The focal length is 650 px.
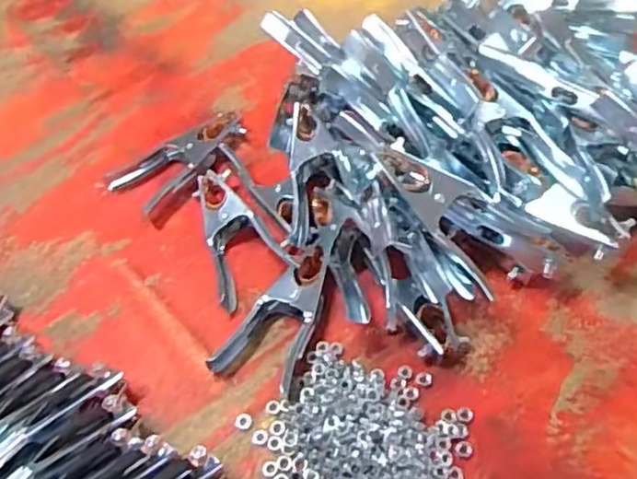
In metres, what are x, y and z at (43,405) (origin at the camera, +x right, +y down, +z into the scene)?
(-0.221, 0.134, 0.521)

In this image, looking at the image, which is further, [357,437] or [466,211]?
[466,211]

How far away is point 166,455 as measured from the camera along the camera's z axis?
1.656 feet

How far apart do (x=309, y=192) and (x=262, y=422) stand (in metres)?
0.244

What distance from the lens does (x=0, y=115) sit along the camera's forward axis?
0.820m

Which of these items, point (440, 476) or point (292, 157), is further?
point (292, 157)

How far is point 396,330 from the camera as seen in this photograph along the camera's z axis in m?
0.600

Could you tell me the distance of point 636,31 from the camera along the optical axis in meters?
0.833

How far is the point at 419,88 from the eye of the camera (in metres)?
0.668

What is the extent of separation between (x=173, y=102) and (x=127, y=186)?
142 millimetres

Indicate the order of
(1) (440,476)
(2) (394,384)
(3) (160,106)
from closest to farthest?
(1) (440,476) < (2) (394,384) < (3) (160,106)

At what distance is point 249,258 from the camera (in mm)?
663

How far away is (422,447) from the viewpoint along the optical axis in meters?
0.523

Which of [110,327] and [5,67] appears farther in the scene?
[5,67]

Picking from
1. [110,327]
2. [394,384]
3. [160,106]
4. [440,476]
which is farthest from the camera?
[160,106]

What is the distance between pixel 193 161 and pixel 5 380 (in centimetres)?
30.0

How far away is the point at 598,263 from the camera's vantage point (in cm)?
62.9

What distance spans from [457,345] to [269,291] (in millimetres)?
178

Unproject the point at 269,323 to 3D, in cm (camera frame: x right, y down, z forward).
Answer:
(-4.7, 8.0, 61.2)

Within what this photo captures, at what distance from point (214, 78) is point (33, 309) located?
0.371 metres

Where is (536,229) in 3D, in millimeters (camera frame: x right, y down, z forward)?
(201, -9, 599)

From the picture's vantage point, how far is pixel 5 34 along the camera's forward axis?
2.980 feet

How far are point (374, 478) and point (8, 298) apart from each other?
38.7 cm
